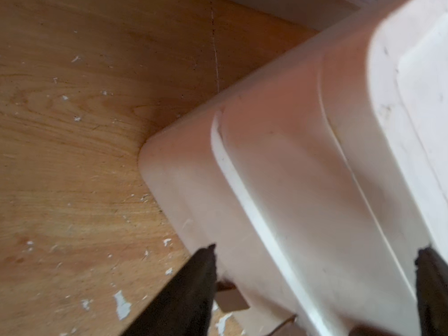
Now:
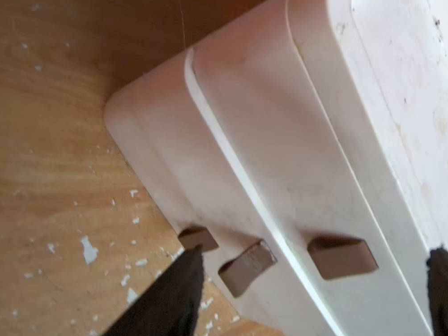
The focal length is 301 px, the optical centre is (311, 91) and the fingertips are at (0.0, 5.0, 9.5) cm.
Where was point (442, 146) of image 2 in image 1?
out of view
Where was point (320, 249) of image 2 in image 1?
out of view
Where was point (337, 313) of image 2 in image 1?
out of view
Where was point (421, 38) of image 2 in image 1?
out of view
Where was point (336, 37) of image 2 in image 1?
[381, 124]
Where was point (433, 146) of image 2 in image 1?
out of view
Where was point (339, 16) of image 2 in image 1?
[382, 96]
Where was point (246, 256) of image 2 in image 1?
[279, 334]
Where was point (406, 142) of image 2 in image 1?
out of view
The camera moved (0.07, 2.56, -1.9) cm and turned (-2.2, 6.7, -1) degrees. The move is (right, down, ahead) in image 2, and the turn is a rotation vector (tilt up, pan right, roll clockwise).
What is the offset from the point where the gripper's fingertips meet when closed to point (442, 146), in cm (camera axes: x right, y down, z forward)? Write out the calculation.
Match in image 1: out of view, so can't triangulate
Depth by eye ≈ 21.6 cm
Right of the camera ≈ 9.4 cm
Down from the camera ≈ 3.7 cm
From the fingertips = (right, down, depth) − fingertips = (9.4, 3.7, 21.6) − (0.0, 5.0, 9.5) = (9.4, -1.3, 12.1) cm
Between the fingers? no
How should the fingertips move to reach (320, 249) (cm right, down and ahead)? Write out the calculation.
Match in image 1: out of view, so can't triangulate
Depth by eye ≈ 17.1 cm
Right of the camera ≈ 0.6 cm
Down from the camera ≈ 8.4 cm
From the fingertips = (right, down, depth) − fingertips = (0.6, 8.4, 17.1) − (0.0, 5.0, 9.5) = (0.6, 3.4, 7.6) cm
Between the fingers? no
